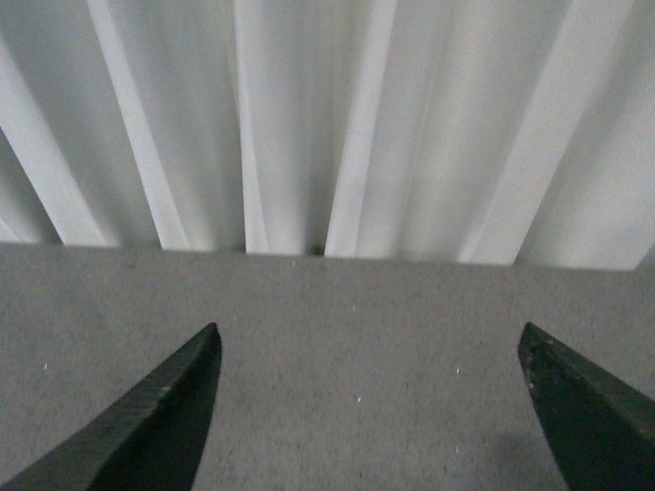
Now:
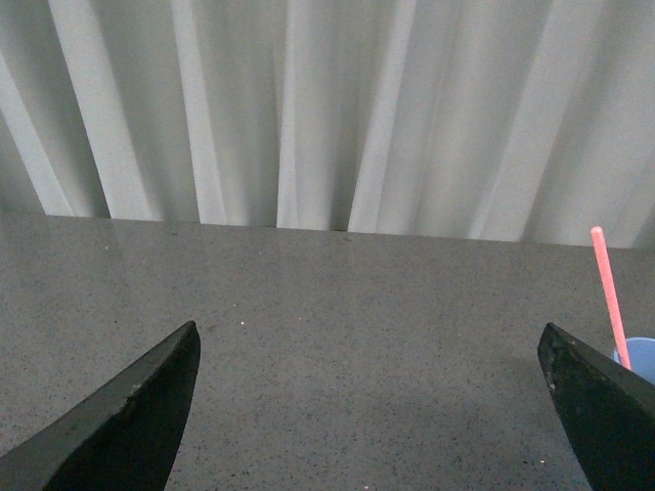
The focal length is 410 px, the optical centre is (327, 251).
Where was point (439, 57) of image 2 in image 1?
[426, 71]
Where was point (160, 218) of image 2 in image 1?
[116, 245]
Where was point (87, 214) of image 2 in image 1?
[35, 240]
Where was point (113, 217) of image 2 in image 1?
[65, 244]
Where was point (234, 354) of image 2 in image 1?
hidden
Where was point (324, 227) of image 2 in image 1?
[299, 251]
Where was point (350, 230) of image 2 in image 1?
[327, 256]
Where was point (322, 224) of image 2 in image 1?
[296, 248]
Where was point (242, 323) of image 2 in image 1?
hidden
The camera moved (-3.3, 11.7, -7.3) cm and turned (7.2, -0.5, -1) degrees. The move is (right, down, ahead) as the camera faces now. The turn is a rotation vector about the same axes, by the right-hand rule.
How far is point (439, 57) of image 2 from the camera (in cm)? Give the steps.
Same point in image 1: (426, 71)
Lens distortion: small
With the camera's turn undone = (426, 71) rotated by (-7.2, 0.5, 1) degrees = (428, 131)
Parallax in y = 131 - 57 = 74 px
Pixels from centre = 131 - 251 = -120 px
Depth = (focal length * move down - pixels from centre * move ahead) / parallax = (410 * 11.7 - (-120) * (-7.3)) / 74 = (4797 - 876) / 74 = 3921 / 74 = 53.0 cm
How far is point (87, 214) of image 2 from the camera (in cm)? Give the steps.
Same point in image 1: (35, 240)
Lens distortion: small
With the camera's turn undone = (35, 240) rotated by (-7.2, 0.5, 1) degrees = (39, 286)
Parallax in y = 286 - 214 = 72 px
Pixels from centre = 286 - 251 = 35 px
Depth = (focal length * move down - pixels from centre * move ahead) / parallax = (410 * 11.7 - 35 * (-7.3)) / 72 = (4797 - (-255.5)) / 72 = 5052.5 / 72 = 70.2 cm
